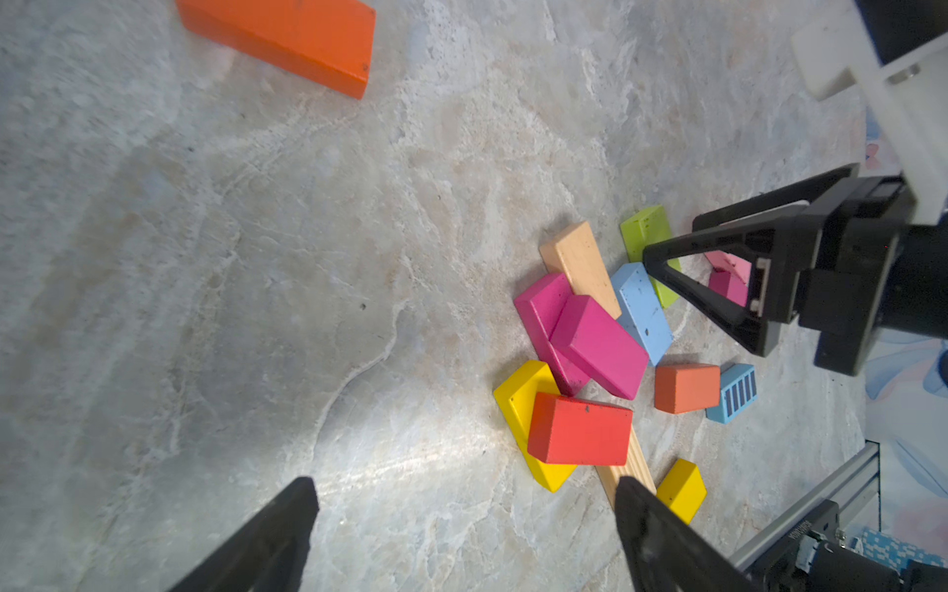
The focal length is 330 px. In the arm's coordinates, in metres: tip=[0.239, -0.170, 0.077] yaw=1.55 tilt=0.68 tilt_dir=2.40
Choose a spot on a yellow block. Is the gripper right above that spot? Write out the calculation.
Yellow block: at (683, 492)
Spot straight below the gripper: (400, 421)
Offset right in the image ≈ 0.205 m
Offset up in the image ≈ -0.075 m
Image right, in the arm's axes = (cos(yaw), sin(yaw)) = (cos(1.55), sin(1.55)) = (0.021, 1.000)
Image up, in the arm's axes = (-sin(yaw), cos(yaw)) = (-1.000, 0.021)
Move = offset right × image right + offset up × image up = 0.205 × (0.021, 1.000) + (-0.075) × (-1.000, 0.021) = (0.079, 0.203) m
Target = tip + move = (0.239, -0.170) + (0.079, 0.203) = (0.318, 0.033) m
Distance to move = √(0.079² + 0.203²) = 0.218 m
Lined up (within 0.02 m)? 0.218 ≥ 0.02, so no
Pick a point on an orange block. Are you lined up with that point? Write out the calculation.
Orange block: at (686, 383)
Spot straight below the gripper: (400, 421)
Offset right in the image ≈ 0.205 m
Offset up in the image ≈ -0.002 m
Image right, in the arm's axes = (cos(yaw), sin(yaw)) = (cos(1.55), sin(1.55)) = (0.021, 1.000)
Image up, in the arm's axes = (-sin(yaw), cos(yaw)) = (-1.000, 0.021)
Move = offset right × image right + offset up × image up = 0.205 × (0.021, 1.000) + (-0.002) × (-1.000, 0.021) = (0.006, 0.205) m
Target = tip + move = (0.239, -0.170) + (0.006, 0.205) = (0.245, 0.035) m
Distance to move = √(0.006² + 0.205²) = 0.205 m
Lined up (within 0.02 m)? 0.205 ≥ 0.02, so no
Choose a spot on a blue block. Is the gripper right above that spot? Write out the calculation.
Blue block: at (643, 321)
Spot straight below the gripper: (400, 421)
Offset right in the image ≈ 0.156 m
Offset up in the image ≈ 0.040 m
Image right, in the arm's axes = (cos(yaw), sin(yaw)) = (cos(1.55), sin(1.55)) = (0.021, 1.000)
Image up, in the arm's axes = (-sin(yaw), cos(yaw)) = (-1.000, 0.021)
Move = offset right × image right + offset up × image up = 0.156 × (0.021, 1.000) + 0.040 × (-1.000, 0.021) = (-0.037, 0.157) m
Target = tip + move = (0.239, -0.170) + (-0.037, 0.157) = (0.202, -0.013) m
Distance to move = √((-0.037)² + 0.157²) = 0.161 m
Lined up (within 0.02 m)? 0.161 ≥ 0.02, so no
